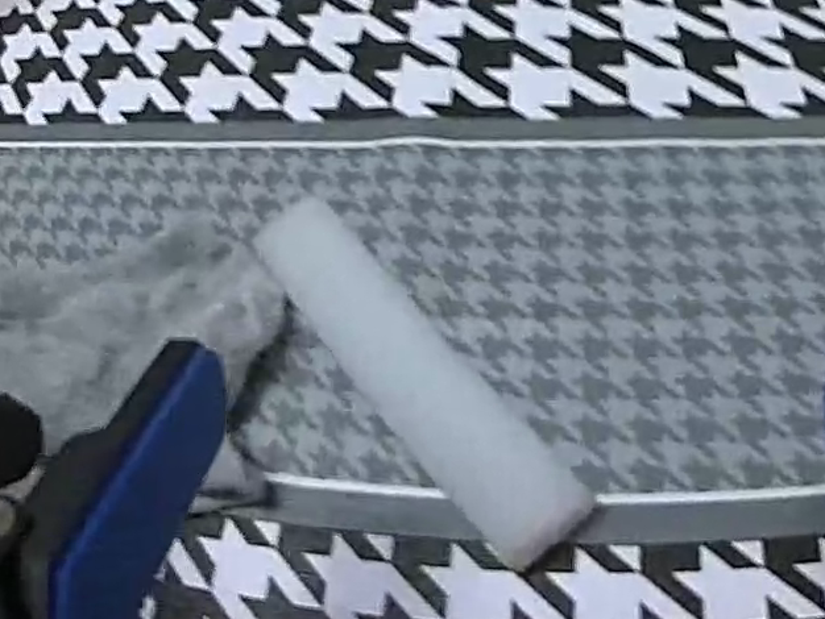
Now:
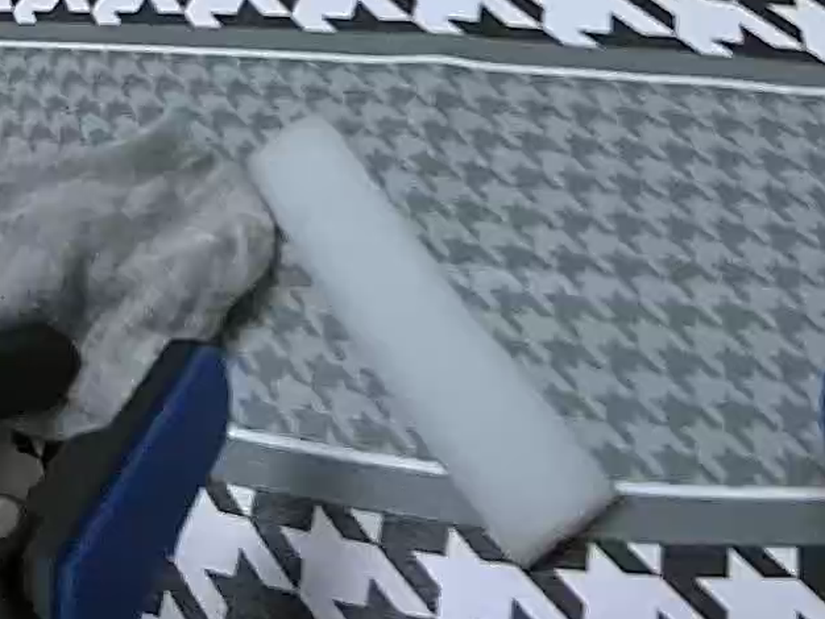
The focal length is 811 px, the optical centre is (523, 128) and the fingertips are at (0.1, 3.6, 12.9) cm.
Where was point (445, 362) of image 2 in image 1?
[439, 402]
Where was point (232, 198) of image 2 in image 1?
[244, 276]
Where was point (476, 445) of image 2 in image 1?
[471, 471]
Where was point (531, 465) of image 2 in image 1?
[520, 484]
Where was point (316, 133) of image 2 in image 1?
[313, 211]
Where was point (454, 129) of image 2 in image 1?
[434, 201]
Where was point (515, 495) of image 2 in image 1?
[508, 511]
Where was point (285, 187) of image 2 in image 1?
[288, 260]
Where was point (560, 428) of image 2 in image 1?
[543, 451]
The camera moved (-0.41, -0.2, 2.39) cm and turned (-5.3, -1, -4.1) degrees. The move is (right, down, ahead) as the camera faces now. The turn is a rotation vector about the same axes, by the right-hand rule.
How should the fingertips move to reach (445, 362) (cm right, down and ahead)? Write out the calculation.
Match in image 1: (439, 402)
Lens distortion: too large to triangulate
Estimated depth ≈ 13.9 cm
Right of the camera ≈ -1.4 cm
Down from the camera ≈ 4.2 cm
Offset = (right, down, depth) − fingertips = (-1.4, 4.2, 13.9) − (0.1, 3.6, 12.9) = (-1.5, 0.6, 1.0) cm
Between the fingers? maybe
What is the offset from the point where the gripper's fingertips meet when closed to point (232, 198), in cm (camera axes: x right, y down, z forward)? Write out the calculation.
Match in image 1: (244, 276)
Lens distortion: too large to triangulate
Estimated depth ≈ 16.5 cm
Right of the camera ≈ -6.2 cm
Down from the camera ≈ 1.5 cm
Offset = (right, down, depth) − fingertips = (-6.2, 1.5, 16.5) − (0.1, 3.6, 12.9) = (-6.3, -2.1, 3.6) cm
Between the fingers? no
